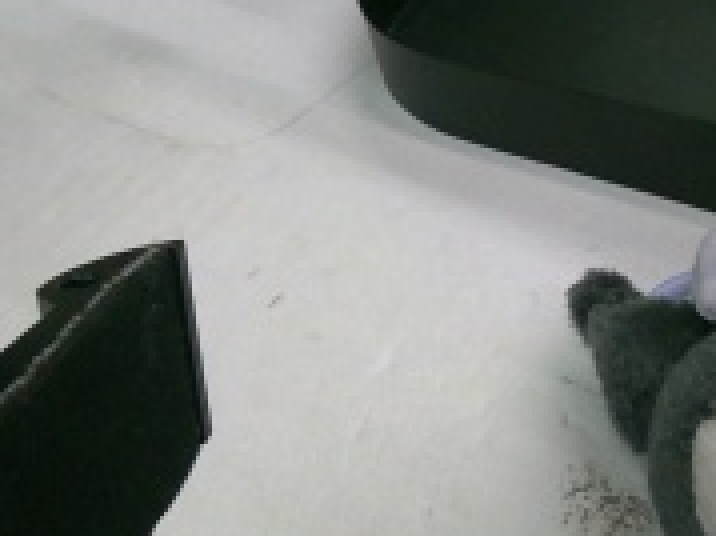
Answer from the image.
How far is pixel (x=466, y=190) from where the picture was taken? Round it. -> 25 centimetres
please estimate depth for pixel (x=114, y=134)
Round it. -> 33 centimetres
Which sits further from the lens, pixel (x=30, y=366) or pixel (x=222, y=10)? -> Pixel (x=222, y=10)
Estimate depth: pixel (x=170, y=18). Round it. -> 38 centimetres
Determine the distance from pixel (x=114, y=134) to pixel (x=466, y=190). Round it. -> 14 centimetres
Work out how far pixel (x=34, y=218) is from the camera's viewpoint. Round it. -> 30 centimetres
